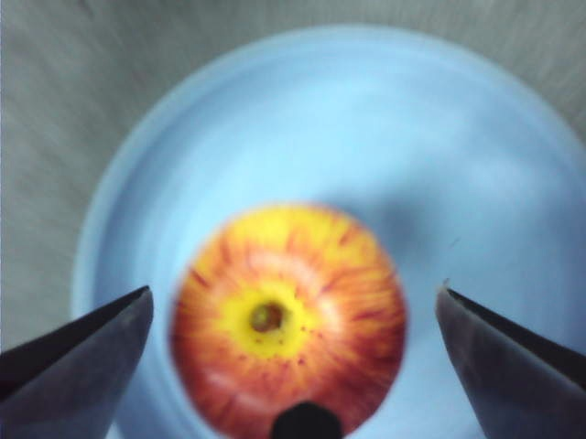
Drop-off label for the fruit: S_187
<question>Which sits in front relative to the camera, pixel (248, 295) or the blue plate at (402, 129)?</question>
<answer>Pixel (248, 295) is nearer the lens.</answer>
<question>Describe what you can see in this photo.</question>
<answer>A round red and yellow fruit that looks like an apple sits on a light blue round dish, seen from above. The dish rests on a grey surface. Dark gripper parts reach in from the left, right and bottom edges of the view.</answer>
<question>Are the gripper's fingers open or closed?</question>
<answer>The gripper's fingers are open, with a gap between them.</answer>
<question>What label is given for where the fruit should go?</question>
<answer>The fruit should go to S_187.</answer>
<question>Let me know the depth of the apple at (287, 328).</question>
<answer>0.110 meters.</answer>
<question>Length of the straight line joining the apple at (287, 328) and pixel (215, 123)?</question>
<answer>Just about 0.100 meters.</answer>
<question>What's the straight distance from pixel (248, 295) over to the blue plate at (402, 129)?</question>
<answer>About 0.108 meters apart.</answer>
